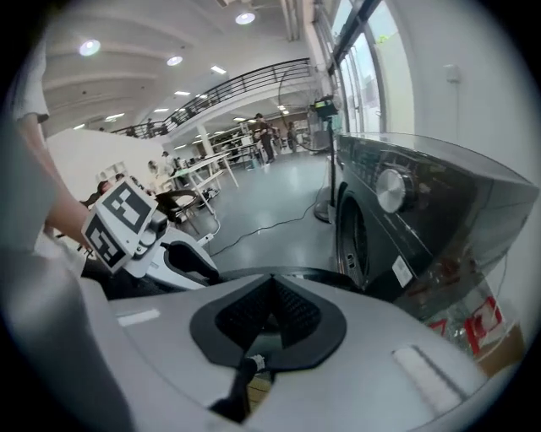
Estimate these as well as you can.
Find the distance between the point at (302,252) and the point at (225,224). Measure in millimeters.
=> 1068 millimeters
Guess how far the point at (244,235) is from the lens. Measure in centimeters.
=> 136.8 centimeters
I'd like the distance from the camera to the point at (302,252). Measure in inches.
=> 40.8 inches
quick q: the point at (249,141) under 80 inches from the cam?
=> No
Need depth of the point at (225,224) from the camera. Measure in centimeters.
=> 161.9 centimeters
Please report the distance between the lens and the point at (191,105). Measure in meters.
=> 3.483 meters
